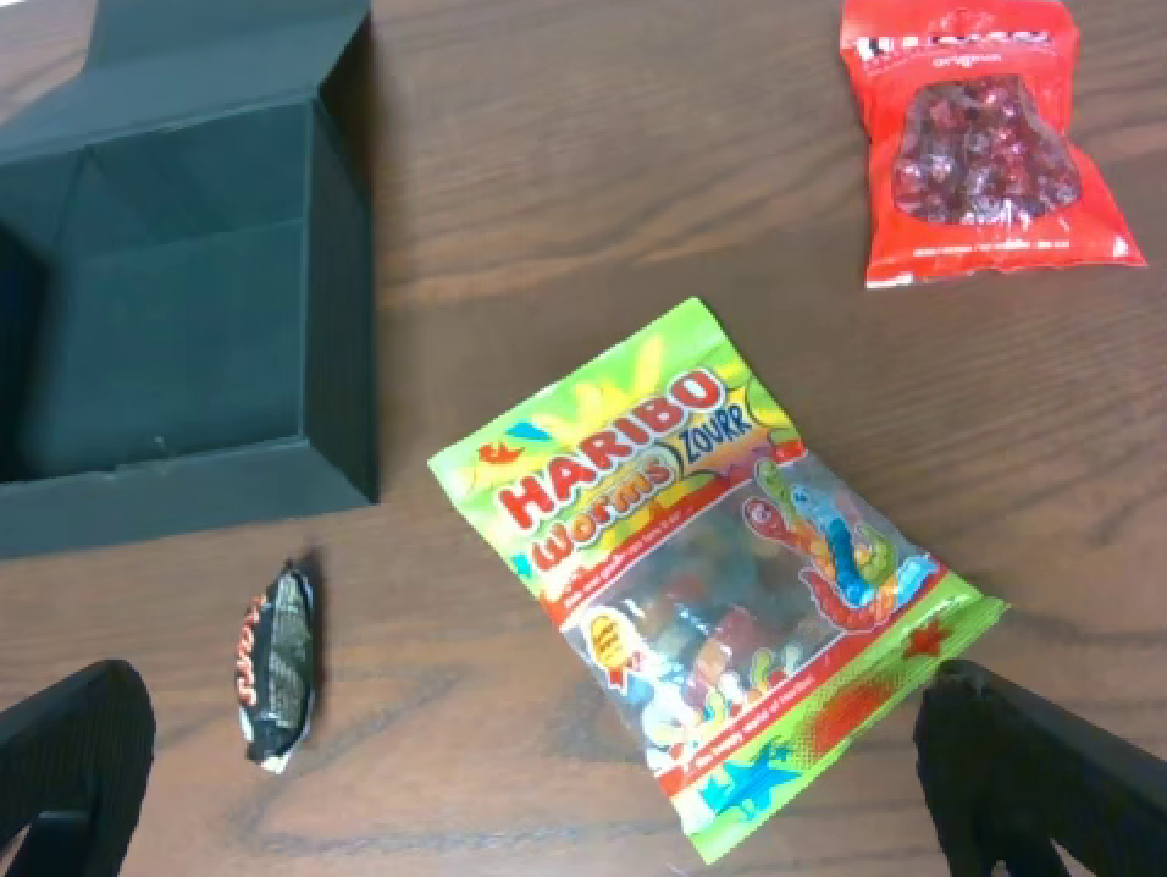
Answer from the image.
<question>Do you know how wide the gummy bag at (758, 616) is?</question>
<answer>Probably around 0.128 m.</answer>
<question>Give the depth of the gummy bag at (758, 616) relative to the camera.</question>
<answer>Its depth is about 0.292 m.</answer>
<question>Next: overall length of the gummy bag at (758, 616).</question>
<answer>Around 0.179 m, longest side.</answer>
